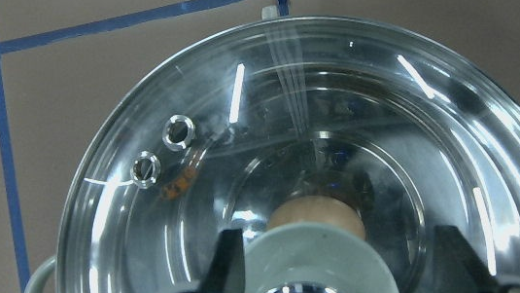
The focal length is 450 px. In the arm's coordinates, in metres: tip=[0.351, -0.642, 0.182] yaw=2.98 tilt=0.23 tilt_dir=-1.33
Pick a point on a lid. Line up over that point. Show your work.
Lid: pixel (144, 210)
Where the gripper would land: (338, 242)
Offset right in the image ≈ -0.102 m
Offset up in the image ≈ 0.004 m
Image right, in the arm's axes = (cos(yaw), sin(yaw)) = (cos(2.98), sin(2.98)) = (-0.987, 0.161)
Image up, in the arm's axes = (-sin(yaw), cos(yaw)) = (-0.161, -0.987)
Move = offset right × image right + offset up × image up = -0.102 × (-0.987, 0.161) + 0.004 × (-0.161, -0.987) = (0.100, -0.020) m
Target = tip + move = (0.351, -0.642) + (0.100, -0.020) = (0.451, -0.662) m
Distance to move = √(0.100² + (-0.020)²) = 0.102 m
Lined up to begin with (within 0.02 m)? 0.102 ≥ 0.02, so no
